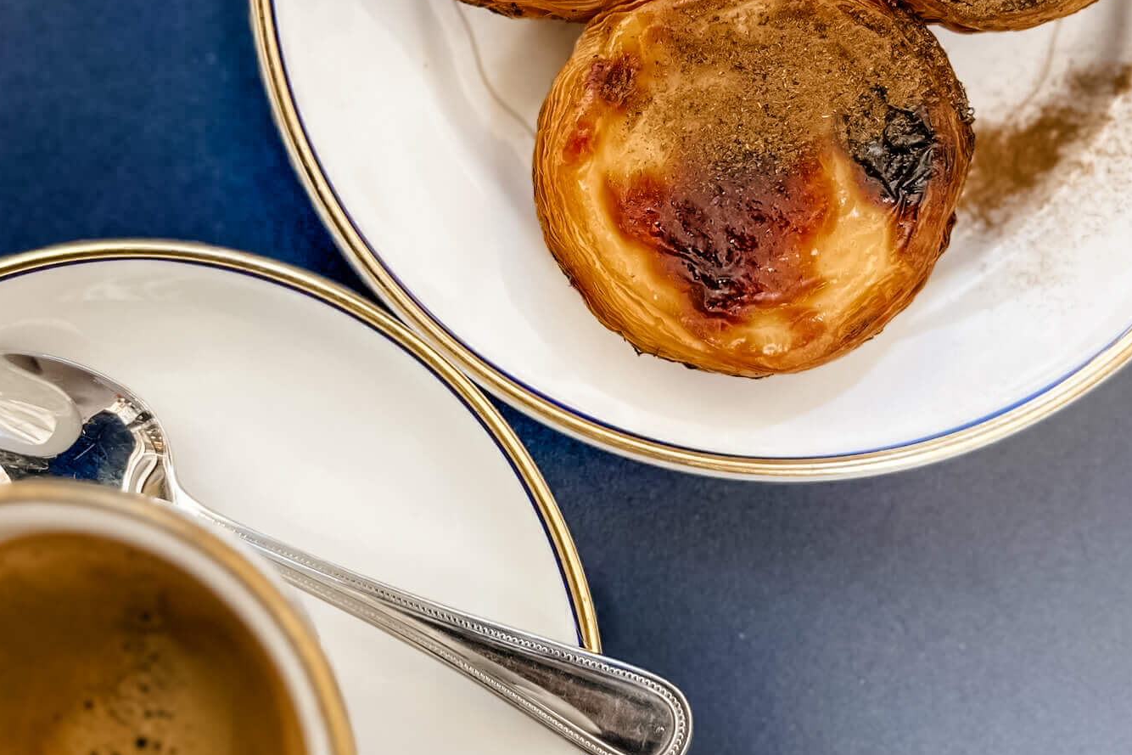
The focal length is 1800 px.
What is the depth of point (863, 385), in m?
0.305
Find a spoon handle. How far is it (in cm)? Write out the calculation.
Pixel: (502, 659)
Opposite edges: (176, 502), (685, 748)
Apparent span = √((685 - 176)² + (748 - 502)²) = 565 px
Physical span ≈ 8.9 cm
Depth = focal length × physical span / apparent span = 1800 × 8.9 / 565 = 28.4 cm
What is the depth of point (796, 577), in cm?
34.1
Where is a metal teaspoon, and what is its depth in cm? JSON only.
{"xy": [137, 455], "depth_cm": 28.5}
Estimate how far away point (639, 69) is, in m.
0.285
